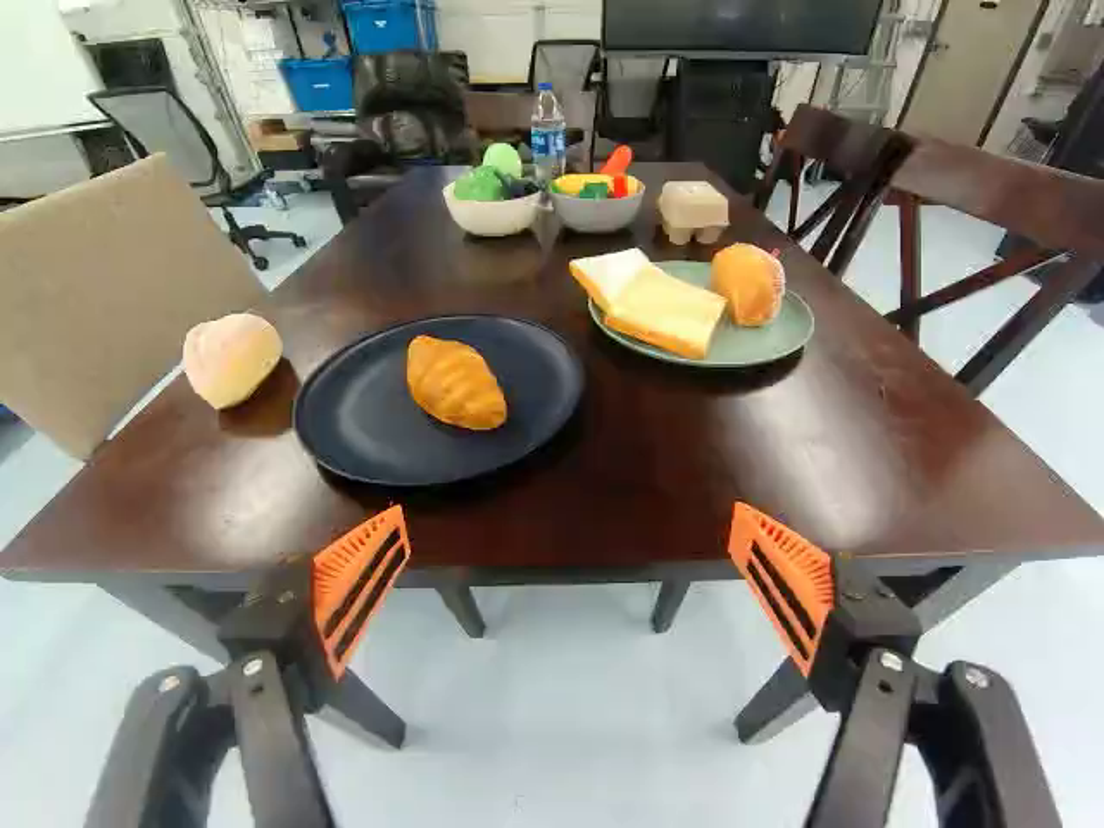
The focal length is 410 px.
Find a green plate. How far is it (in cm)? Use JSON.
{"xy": [759, 347], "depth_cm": 44.0}
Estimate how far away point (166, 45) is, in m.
2.907
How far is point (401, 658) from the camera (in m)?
0.869
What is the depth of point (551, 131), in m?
0.671
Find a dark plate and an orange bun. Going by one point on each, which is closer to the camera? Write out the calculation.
Dark plate: pixel (344, 418), depth ≈ 35.6 cm
Orange bun: pixel (749, 285), depth ≈ 45.4 cm
Comparison: 35.6 < 45.4
Answer: dark plate
